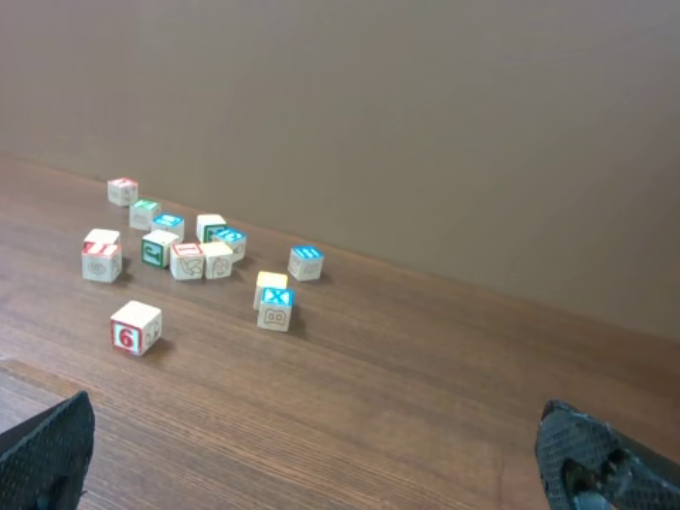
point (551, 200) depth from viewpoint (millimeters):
573
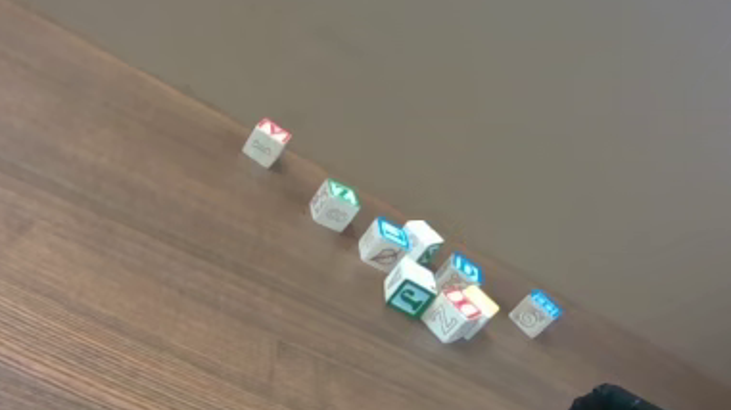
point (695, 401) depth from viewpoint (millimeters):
723
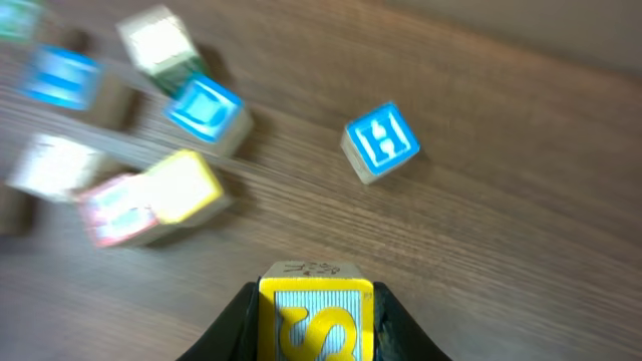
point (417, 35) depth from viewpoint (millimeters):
220
